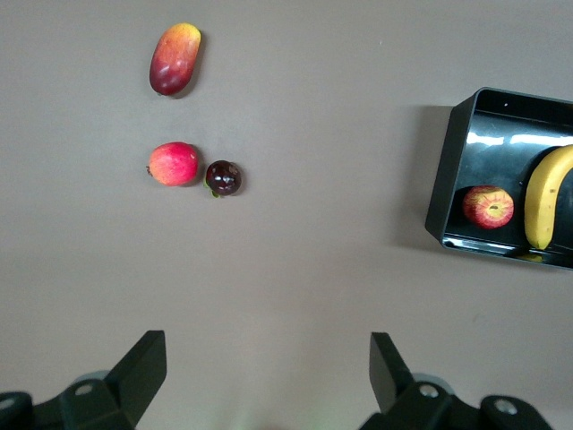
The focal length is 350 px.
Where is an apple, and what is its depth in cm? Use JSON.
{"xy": [488, 205], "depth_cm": 55.3}
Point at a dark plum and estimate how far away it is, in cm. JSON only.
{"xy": [224, 174], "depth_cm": 57.7}
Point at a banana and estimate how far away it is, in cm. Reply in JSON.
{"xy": [546, 179], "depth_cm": 57.1}
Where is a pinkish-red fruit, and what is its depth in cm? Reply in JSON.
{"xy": [174, 161], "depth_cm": 56.3}
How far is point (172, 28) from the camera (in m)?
0.553
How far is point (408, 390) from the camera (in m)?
0.108
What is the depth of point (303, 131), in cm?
60.9
